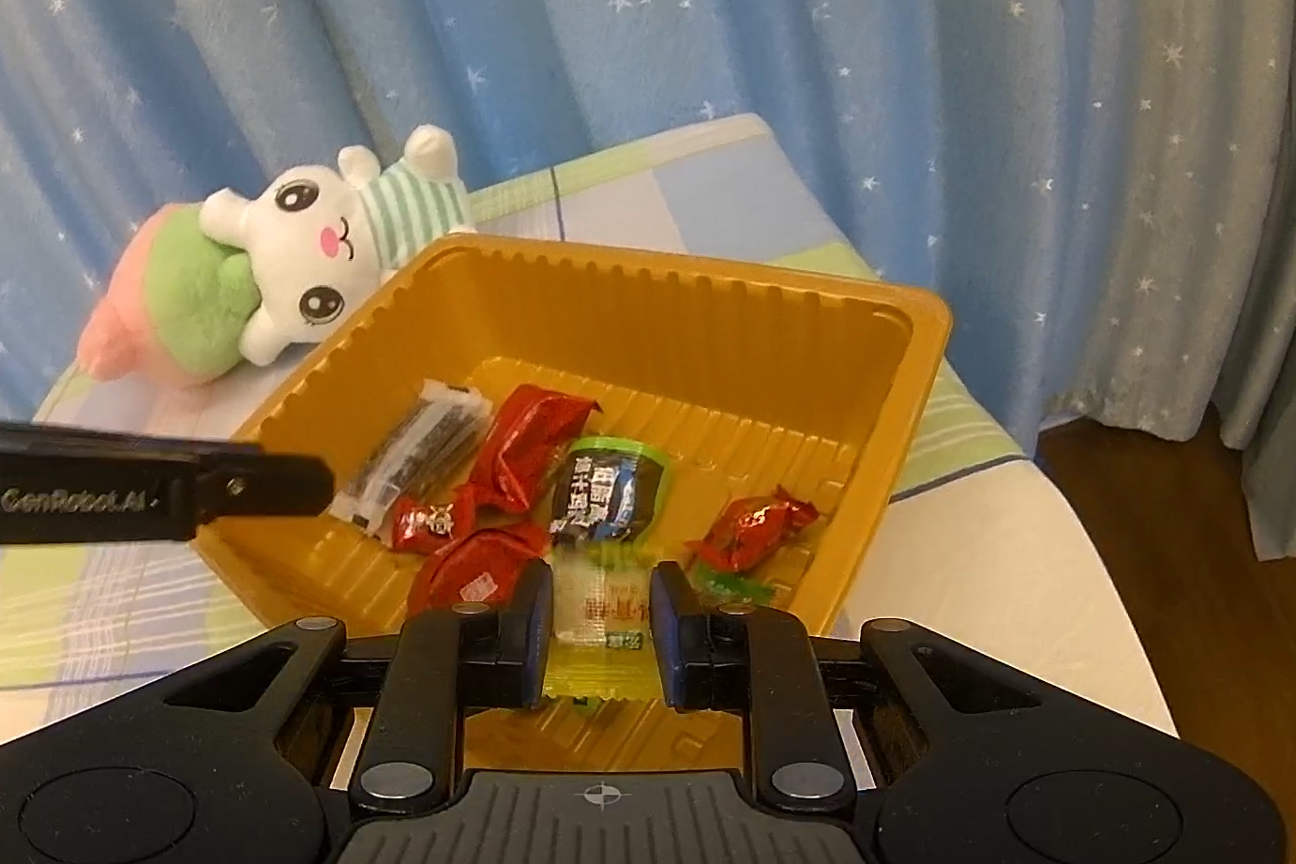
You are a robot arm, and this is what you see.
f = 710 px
Which horizontal direction in the image must a gripper holding the red foil candy located at (751, 529) go to deliver it to the plush toy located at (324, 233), right or left?

left

Cutting a taut straight cable from the camera to each object, which object, the red foil candy located at (751, 529) or the plush toy, gets the longer cable?

the plush toy

Looking from the camera, where would a wedge on the red foil candy located at (751, 529) stop it from drifting sideways into the plush toy, right or left?

left

